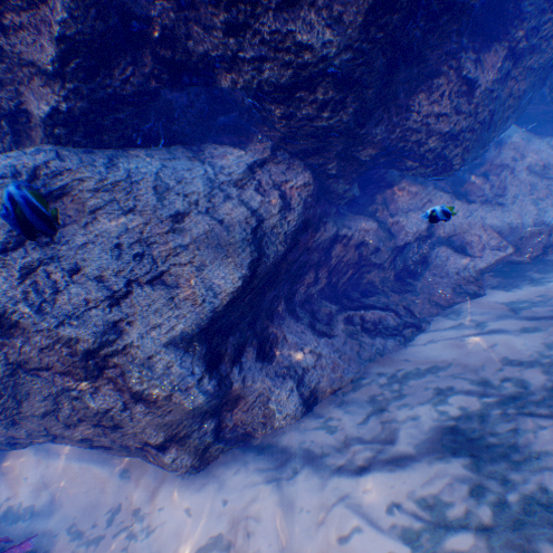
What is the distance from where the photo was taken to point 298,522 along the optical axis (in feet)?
9.98

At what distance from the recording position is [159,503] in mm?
4160

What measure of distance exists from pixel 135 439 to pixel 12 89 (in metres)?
3.85

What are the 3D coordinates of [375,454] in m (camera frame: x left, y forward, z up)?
(-0.94, 3.33, -1.67)

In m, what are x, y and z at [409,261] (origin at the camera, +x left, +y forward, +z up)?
(-2.40, 6.42, 0.26)

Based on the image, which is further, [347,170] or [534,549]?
[347,170]

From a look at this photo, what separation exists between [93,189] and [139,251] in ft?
2.51

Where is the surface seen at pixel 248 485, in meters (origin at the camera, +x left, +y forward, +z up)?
(0.29, 3.77, -2.21)

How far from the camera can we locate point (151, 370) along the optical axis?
12.4 ft

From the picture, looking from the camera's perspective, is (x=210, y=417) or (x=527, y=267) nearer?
(x=210, y=417)

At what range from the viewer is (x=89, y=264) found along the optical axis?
3.56m

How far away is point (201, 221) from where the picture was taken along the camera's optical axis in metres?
4.07

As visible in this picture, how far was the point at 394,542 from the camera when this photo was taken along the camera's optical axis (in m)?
2.57

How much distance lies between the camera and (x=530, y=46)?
4.71 m

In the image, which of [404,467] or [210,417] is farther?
[210,417]

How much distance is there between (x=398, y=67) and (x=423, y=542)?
4.31 meters

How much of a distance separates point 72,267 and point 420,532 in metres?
3.70

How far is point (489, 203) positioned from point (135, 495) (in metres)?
7.21

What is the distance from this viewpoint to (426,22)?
11.5 feet

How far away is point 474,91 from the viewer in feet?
14.9

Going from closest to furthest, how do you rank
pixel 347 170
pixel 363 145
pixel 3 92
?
pixel 3 92
pixel 363 145
pixel 347 170

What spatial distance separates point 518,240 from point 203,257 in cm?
553

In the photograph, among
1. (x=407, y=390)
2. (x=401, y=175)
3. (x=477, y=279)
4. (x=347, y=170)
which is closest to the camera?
(x=407, y=390)
